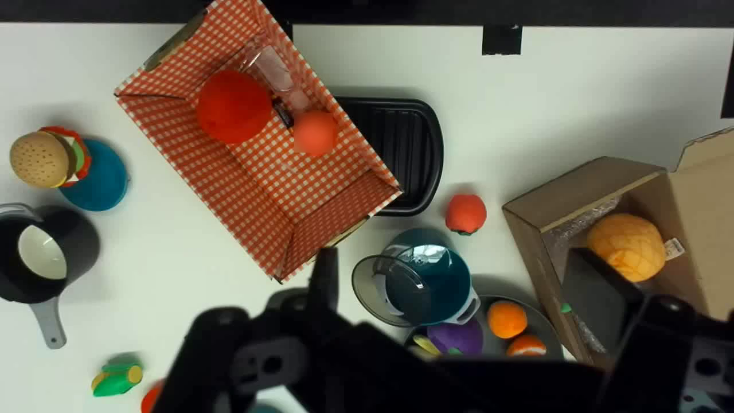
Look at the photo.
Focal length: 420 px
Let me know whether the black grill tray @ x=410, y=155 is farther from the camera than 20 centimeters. yes
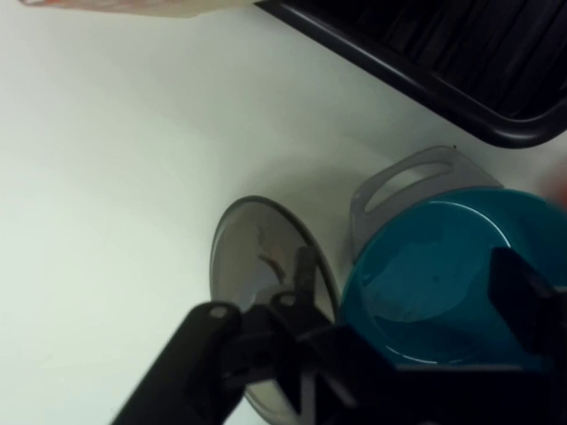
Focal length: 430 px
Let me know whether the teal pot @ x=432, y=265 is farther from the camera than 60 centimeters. no
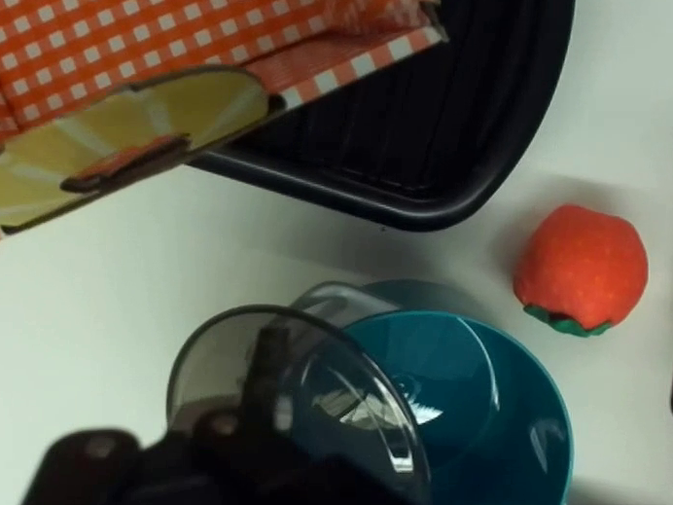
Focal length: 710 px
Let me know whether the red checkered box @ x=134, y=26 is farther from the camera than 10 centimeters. yes
